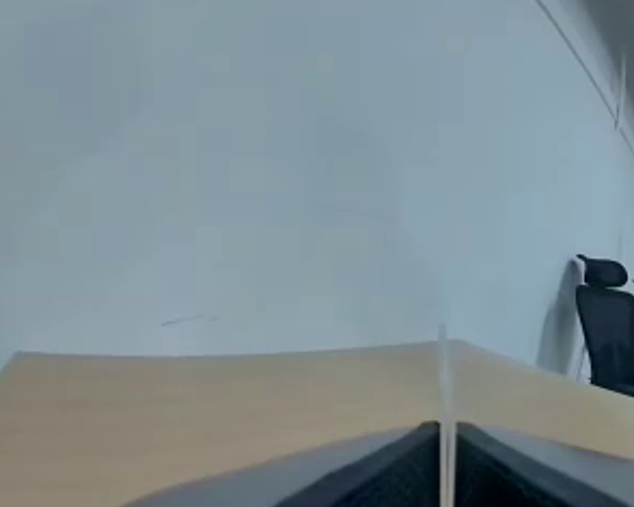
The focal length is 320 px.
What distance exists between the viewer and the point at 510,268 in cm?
96.4

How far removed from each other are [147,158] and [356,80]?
1.385 ft

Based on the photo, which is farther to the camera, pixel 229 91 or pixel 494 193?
pixel 494 193

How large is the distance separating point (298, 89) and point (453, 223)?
1.682ft

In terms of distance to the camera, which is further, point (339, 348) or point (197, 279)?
point (339, 348)

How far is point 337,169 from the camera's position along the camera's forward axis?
0.663m

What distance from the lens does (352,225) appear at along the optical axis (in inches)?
27.29

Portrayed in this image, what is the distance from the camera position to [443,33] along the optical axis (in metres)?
0.729

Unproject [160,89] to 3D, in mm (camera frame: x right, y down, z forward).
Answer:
(-261, -254, 511)

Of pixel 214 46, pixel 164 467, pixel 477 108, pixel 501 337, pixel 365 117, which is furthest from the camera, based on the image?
pixel 501 337

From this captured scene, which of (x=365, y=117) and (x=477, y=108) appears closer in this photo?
(x=365, y=117)

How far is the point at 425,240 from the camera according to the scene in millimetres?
785

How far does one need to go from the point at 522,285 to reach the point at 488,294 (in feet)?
0.717

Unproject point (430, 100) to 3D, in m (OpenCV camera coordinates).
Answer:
(0.259, -0.390, 0.740)

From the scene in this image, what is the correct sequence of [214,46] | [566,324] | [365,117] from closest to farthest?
[214,46]
[365,117]
[566,324]

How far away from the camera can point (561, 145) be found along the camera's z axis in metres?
1.060

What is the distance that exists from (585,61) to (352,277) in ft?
5.337

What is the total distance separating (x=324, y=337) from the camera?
69.1cm

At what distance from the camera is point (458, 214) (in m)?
0.828

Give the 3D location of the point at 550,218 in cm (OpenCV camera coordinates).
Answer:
(91.7, -15.2, 106.8)

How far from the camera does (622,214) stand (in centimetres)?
156.0

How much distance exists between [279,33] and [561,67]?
1.224 m

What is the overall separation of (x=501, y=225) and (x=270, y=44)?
81.6 centimetres
